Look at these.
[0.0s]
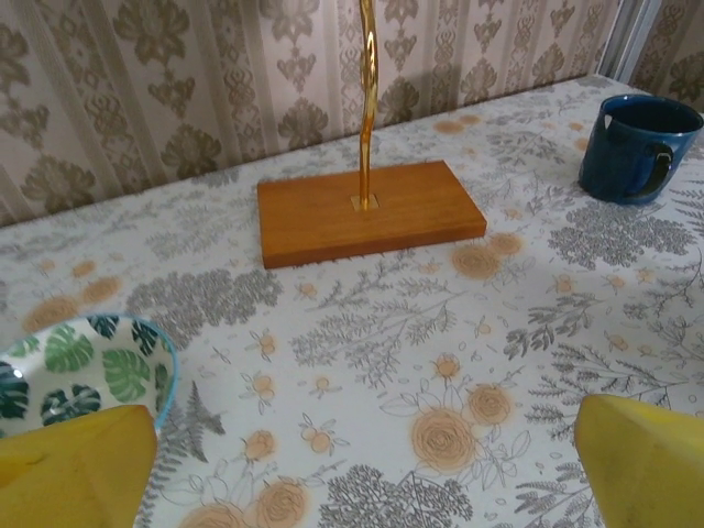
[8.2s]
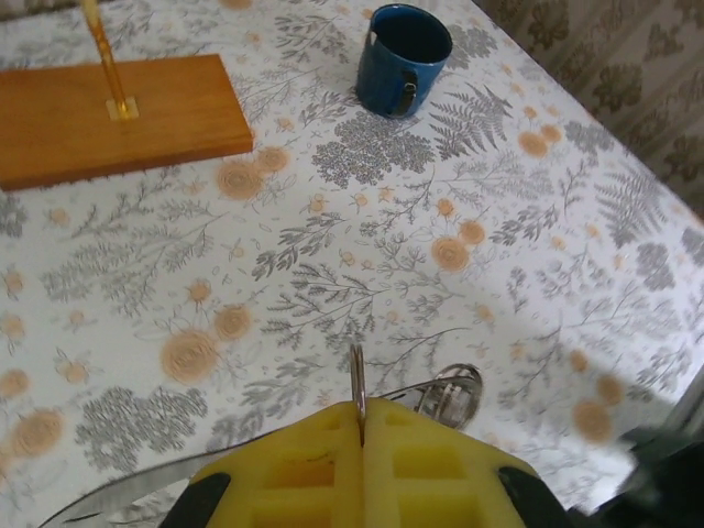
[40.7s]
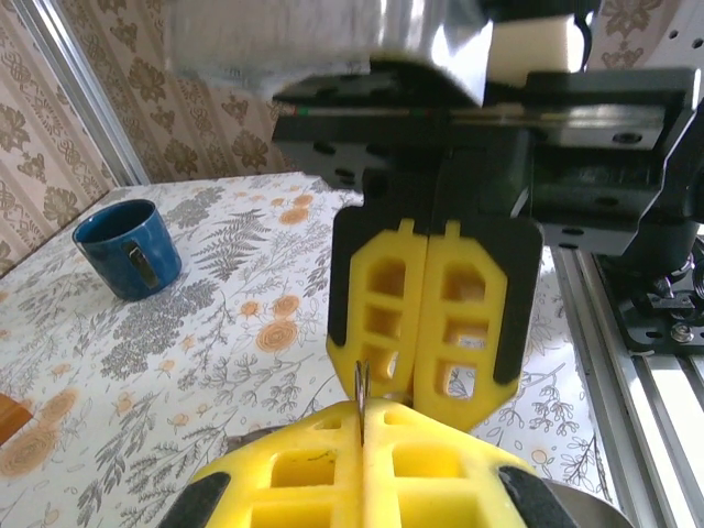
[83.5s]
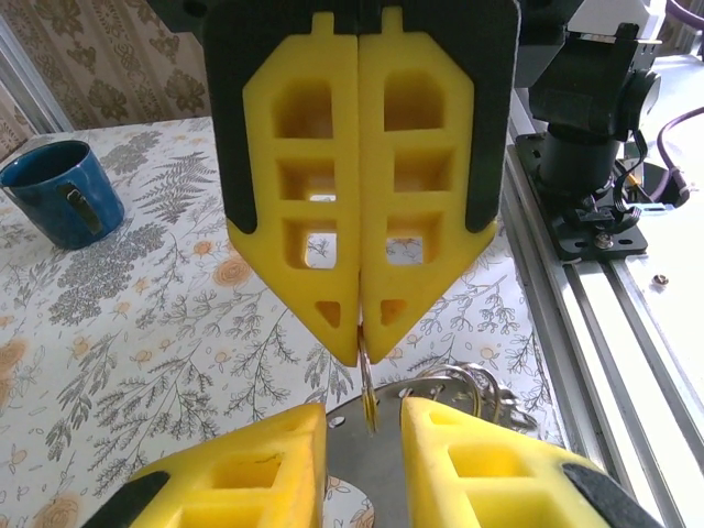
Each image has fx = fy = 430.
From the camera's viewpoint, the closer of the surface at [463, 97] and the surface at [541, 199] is the surface at [463, 97].
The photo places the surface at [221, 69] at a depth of seventy-five millimetres.
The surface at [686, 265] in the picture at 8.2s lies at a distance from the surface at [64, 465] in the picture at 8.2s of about six hundred fifty-two millimetres.
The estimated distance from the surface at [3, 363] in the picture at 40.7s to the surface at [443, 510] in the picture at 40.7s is five hundred forty-two millimetres.
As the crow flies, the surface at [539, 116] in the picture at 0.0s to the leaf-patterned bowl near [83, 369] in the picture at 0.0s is six hundred seventeen millimetres.
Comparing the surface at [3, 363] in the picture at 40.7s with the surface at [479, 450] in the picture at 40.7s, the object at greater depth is the surface at [3, 363] in the picture at 40.7s.
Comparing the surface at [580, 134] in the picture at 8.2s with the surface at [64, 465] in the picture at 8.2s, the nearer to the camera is the surface at [64, 465] in the picture at 8.2s.
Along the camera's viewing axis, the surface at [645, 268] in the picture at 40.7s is three hundred fifty-two millimetres out.
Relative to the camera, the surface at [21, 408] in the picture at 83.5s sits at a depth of three hundred twenty-six millimetres.
